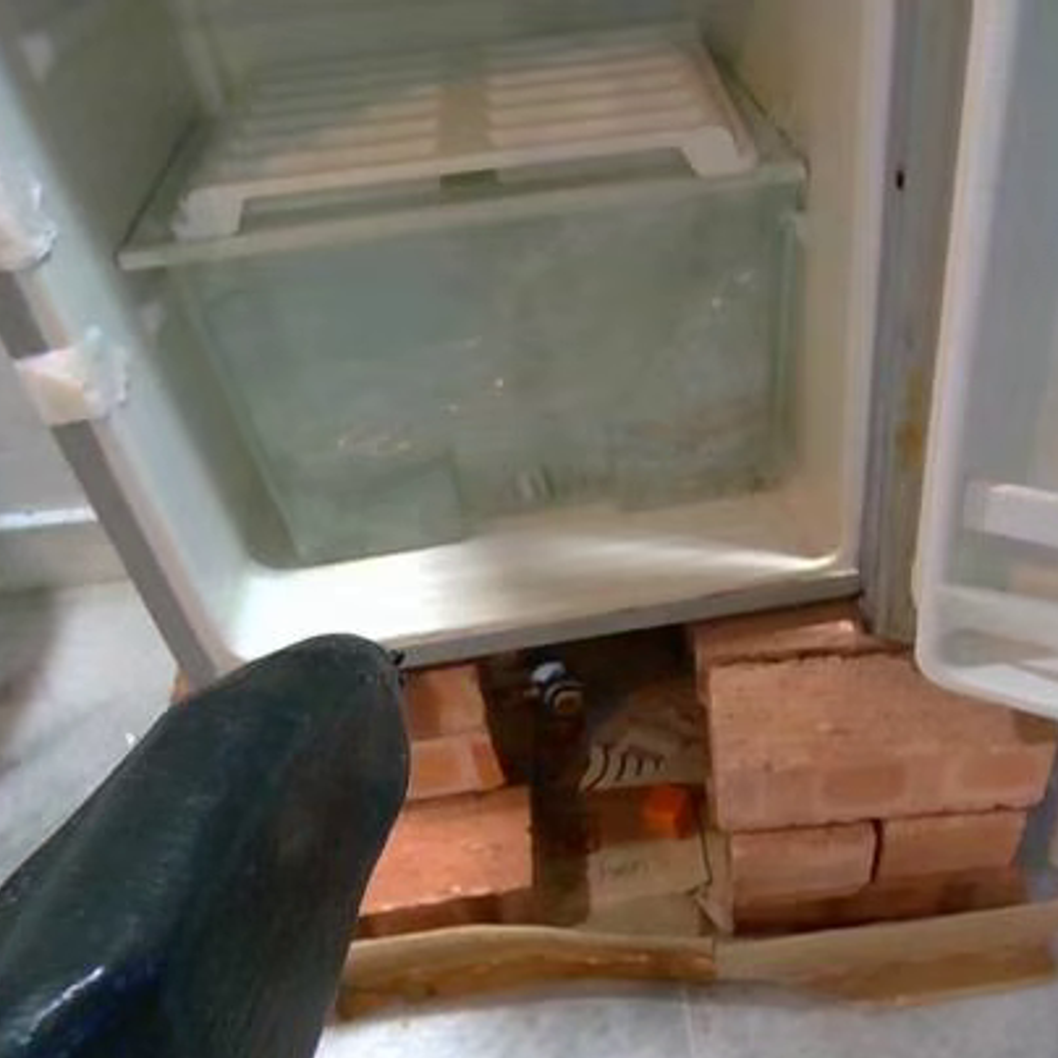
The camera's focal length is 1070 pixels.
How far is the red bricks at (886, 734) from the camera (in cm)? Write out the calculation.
Physical size ~ 20.3 cm
Edges: (708, 750), (1039, 722)
Apparent size = sqrt((1039 - 708)**2 + (750 - 722)**2) = 332 px
Distance = focal length * physical size / apparent size = 1070 * 20.3 / 332 = 65.4 cm
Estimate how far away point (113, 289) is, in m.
0.545
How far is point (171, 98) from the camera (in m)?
0.660
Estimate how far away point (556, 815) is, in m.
0.848
